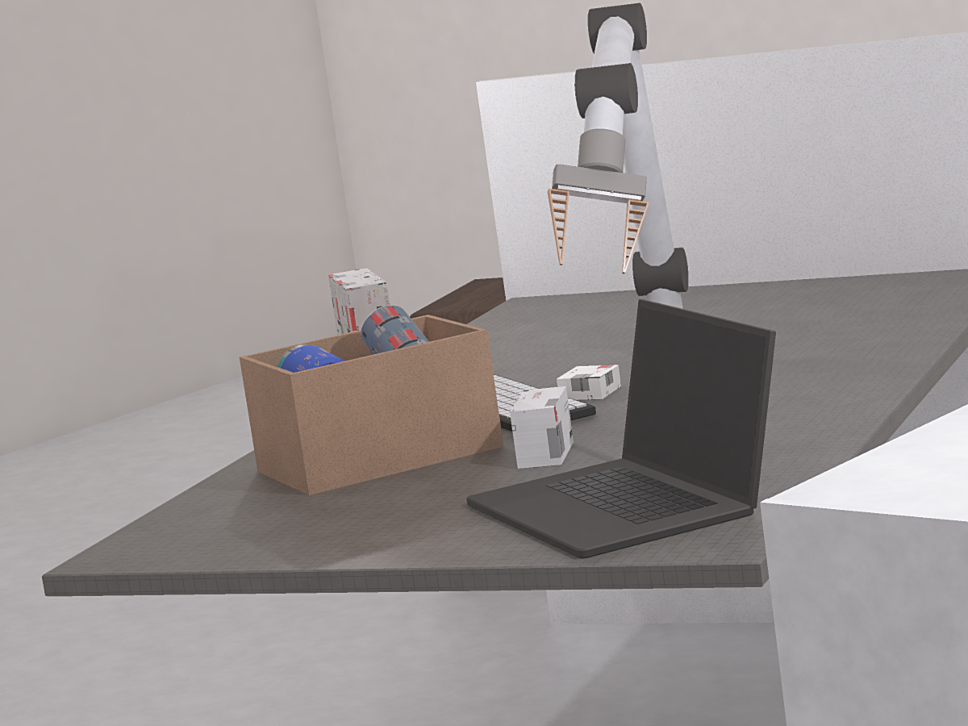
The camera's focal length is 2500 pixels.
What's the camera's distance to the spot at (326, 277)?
I'd estimate 7.92 m.
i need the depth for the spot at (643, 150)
Estimated at 3.79 m.
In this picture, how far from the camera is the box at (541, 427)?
3.39 m from the camera.
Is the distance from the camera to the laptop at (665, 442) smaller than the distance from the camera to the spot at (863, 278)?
yep
